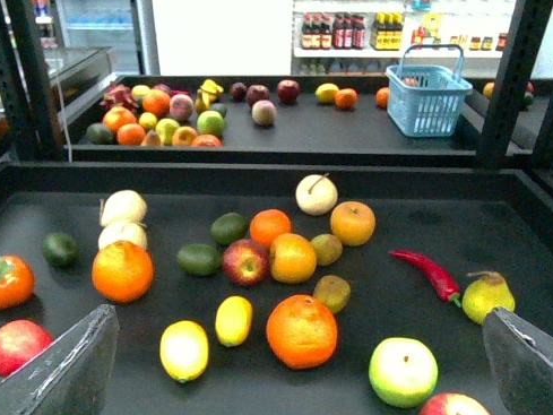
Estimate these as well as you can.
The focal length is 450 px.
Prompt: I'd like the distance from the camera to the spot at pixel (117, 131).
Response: 132.1 cm

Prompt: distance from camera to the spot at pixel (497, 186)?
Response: 106.3 cm

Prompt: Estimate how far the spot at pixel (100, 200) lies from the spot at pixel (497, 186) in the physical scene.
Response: 91.6 cm

